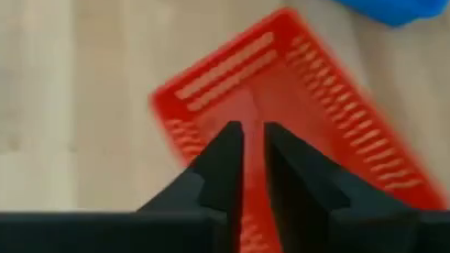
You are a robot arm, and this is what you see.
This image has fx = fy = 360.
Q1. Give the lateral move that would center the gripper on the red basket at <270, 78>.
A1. 2.8 centimeters to the right.

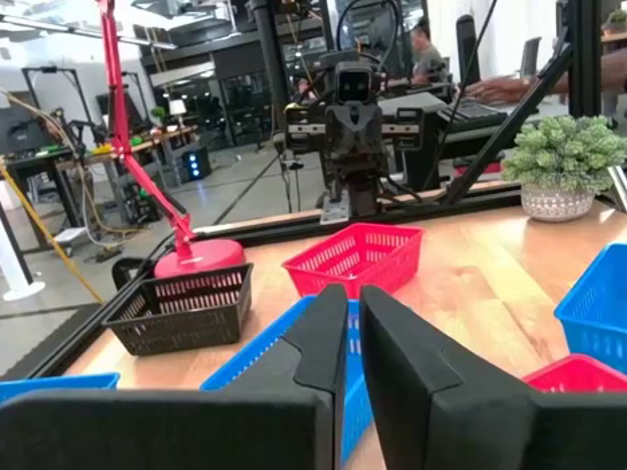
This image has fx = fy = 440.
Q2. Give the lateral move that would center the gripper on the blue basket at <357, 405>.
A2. 2.4 centimeters to the right.

